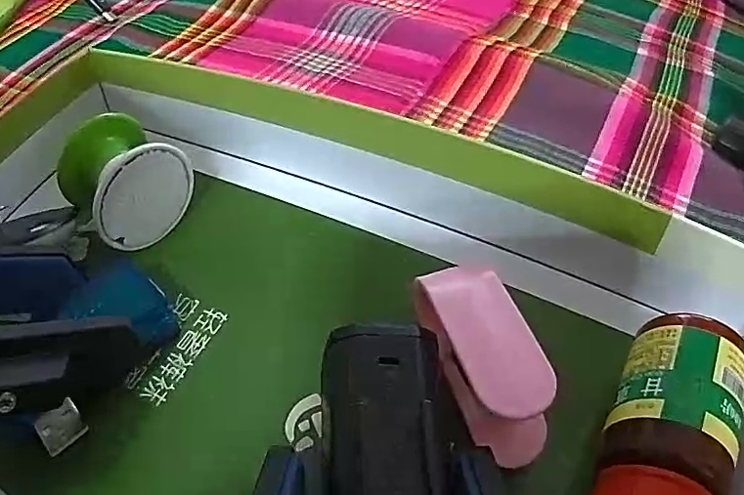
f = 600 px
The pink clip located at 500,375 less wide than 0.9 cm? (Y/N)
Answer: N
Give the true size of the pink clip located at 500,375 along its longest axis. [cm]
Answer: approx. 4.7 cm
